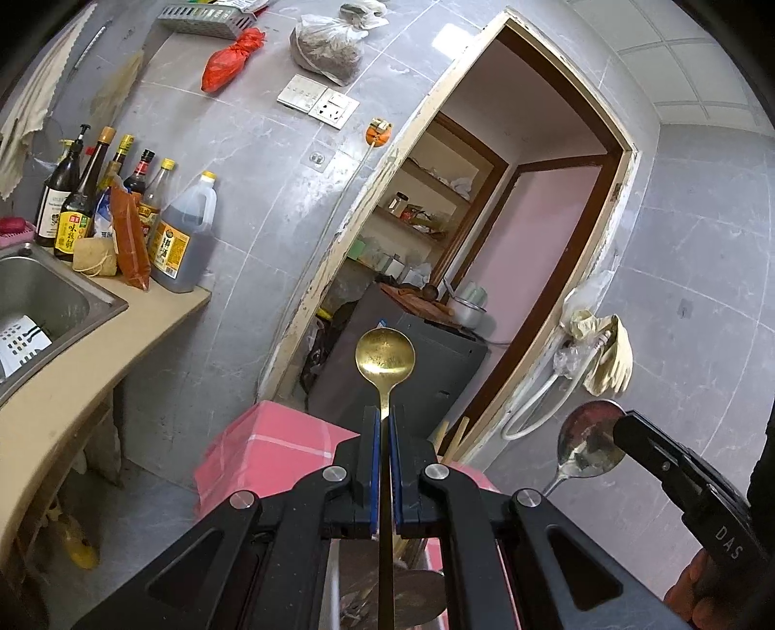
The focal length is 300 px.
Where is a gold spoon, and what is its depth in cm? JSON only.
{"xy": [383, 351], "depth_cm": 14.2}
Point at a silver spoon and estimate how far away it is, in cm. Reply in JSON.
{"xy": [587, 451], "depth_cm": 11.7}
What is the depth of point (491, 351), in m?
1.333
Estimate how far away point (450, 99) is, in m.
1.514
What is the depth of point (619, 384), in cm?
65.3
